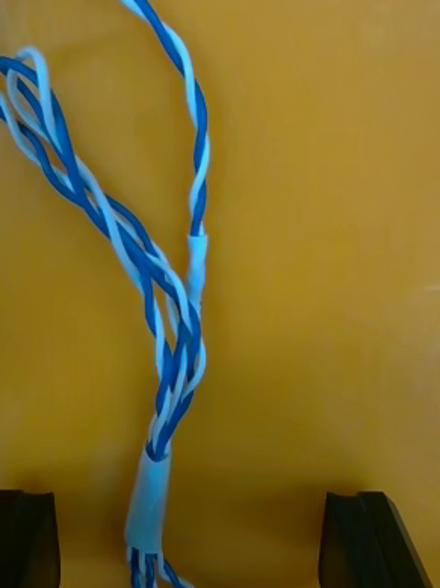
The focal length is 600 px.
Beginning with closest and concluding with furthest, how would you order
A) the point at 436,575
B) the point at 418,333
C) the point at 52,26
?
the point at 52,26 → the point at 418,333 → the point at 436,575

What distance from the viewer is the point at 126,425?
0.334ft

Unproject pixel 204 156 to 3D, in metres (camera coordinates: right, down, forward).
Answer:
(-0.002, -0.018, 0.078)

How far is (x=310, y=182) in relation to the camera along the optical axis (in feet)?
0.274

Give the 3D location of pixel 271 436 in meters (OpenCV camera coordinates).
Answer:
(0.008, 0.023, 0.103)

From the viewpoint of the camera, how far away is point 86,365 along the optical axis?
96mm

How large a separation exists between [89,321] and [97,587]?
58 millimetres

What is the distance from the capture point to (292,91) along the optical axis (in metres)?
0.077

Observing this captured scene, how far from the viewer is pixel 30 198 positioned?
0.083m

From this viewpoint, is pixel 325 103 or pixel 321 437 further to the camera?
pixel 321 437

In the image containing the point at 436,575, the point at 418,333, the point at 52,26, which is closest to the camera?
the point at 52,26

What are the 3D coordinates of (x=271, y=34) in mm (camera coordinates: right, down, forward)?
(7, -34, 74)

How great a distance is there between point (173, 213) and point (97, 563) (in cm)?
7.1

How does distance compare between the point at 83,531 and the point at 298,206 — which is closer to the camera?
the point at 298,206

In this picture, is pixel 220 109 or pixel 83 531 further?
pixel 83 531

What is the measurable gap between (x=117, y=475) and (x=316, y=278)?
0.049m

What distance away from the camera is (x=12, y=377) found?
3.82 inches

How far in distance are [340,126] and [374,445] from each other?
0.055m

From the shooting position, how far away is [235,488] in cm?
10.8

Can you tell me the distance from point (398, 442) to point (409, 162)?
48 millimetres

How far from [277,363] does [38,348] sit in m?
0.038

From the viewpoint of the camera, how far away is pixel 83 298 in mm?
91

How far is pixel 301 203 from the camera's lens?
3.34 inches
